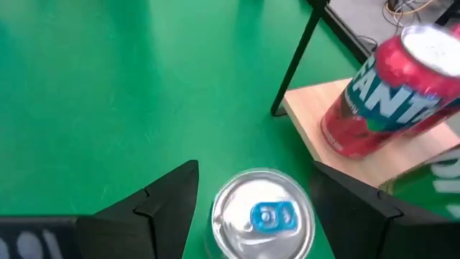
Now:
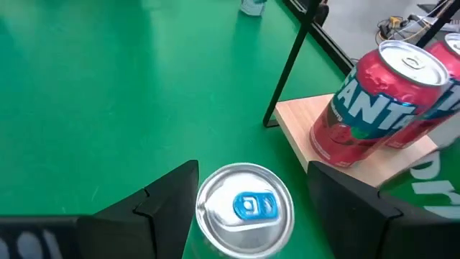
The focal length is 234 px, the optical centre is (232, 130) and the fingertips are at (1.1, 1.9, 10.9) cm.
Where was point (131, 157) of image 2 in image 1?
[137, 152]
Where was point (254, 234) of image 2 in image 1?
[272, 247]
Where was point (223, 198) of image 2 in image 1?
[239, 209]
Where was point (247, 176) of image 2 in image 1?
[264, 184]
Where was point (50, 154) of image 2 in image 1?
[55, 152]
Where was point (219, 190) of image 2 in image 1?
[235, 200]
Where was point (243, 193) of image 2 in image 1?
[260, 204]
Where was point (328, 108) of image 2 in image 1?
[341, 99]
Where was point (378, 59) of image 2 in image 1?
[400, 47]
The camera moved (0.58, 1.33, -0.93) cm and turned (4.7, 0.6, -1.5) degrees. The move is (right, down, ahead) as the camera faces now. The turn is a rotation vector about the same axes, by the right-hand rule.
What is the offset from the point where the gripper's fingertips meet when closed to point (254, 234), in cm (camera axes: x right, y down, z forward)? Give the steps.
In image 1: (272, 247)
Lens distortion: small
Without the rotation = (272, 247) rotated by (-4.7, -0.6, 1.5) degrees = (268, 273)
Disparity in y = 273 - 234 = 39 px
Pixels from centre = 273 - 130 = 143 px
Depth = (focal length * move down - pixels from centre * move ahead) / disparity = (234 * 1.33 - 143 * (-0.93)) / 39 = (311.22 - (-132.99)) / 39 = 444.21 / 39 = 11.4 cm
Right of the camera = (x - centre x) * depth / focal length = (254 - 232) * 11.4 / 234 = 1.1 cm
Down from the camera = (y - centre y) * depth / focal length = (234 - 130) * 11.4 / 234 = 5.1 cm
Offset = (right, down, depth) - fingertips = (1.1, 5.1, 11.4) - (1.1, 1.9, 10.9) = (0.0, 3.2, 0.5) cm
Would the fingertips close on that exact spot? no
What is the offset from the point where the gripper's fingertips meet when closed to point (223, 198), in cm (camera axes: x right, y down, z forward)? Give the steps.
In image 1: (239, 209)
Lens distortion: small
Without the rotation = (239, 209) rotated by (-4.7, -0.6, 1.5) degrees = (234, 231)
Disparity in y = 231 - 198 = 33 px
Pixels from centre = 231 - 130 = 101 px
Depth = (focal length * move down - pixels from centre * move ahead) / disparity = (234 * 1.33 - 101 * (-0.93)) / 33 = (311.22 - (-93.93)) / 33 = 405.15 / 33 = 12.3 cm
Right of the camera = (x - centre x) * depth / focal length = (223 - 232) * 12.3 / 234 = -0.5 cm
Down from the camera = (y - centre y) * depth / focal length = (198 - 130) * 12.3 / 234 = 3.6 cm
Offset = (right, down, depth) - fingertips = (-0.5, 3.6, 12.3) - (1.1, 1.9, 10.9) = (-1.6, 1.7, 1.4) cm
Would the fingertips close on that exact spot? no
